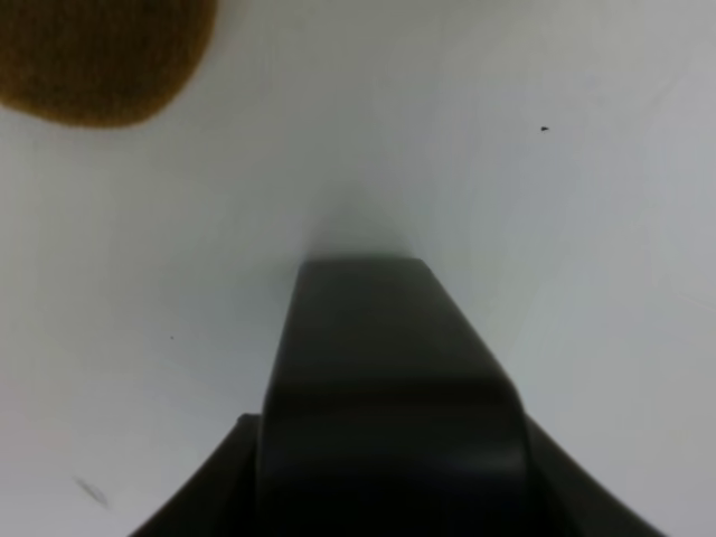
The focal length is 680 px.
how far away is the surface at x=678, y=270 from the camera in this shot It's roughly 7.1 inches from the lens.
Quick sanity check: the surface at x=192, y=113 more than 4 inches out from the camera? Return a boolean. true
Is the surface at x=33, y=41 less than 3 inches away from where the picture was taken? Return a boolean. false
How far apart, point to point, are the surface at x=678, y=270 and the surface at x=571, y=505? They're about 4.8 inches apart.
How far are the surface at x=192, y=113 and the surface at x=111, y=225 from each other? They're about 1.3 inches apart.
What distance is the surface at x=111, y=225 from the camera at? I'd estimate 6.5 inches.
